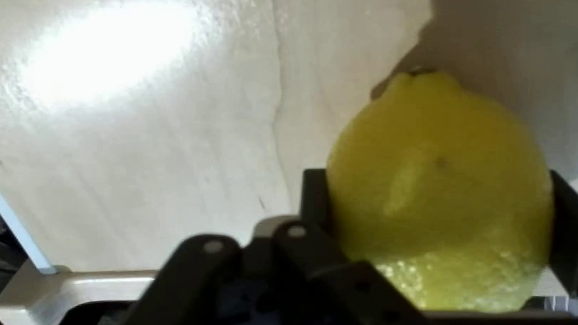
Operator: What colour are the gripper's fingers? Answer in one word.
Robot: Black
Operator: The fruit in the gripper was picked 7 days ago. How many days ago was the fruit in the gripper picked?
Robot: The fruit was picked 7 days ago.
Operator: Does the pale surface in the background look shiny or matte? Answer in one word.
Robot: Shiny
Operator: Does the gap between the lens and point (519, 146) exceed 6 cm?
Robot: yes
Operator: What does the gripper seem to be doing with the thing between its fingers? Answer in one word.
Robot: Grasping
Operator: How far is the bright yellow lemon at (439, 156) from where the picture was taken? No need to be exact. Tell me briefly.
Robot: I'd say 13 cm.
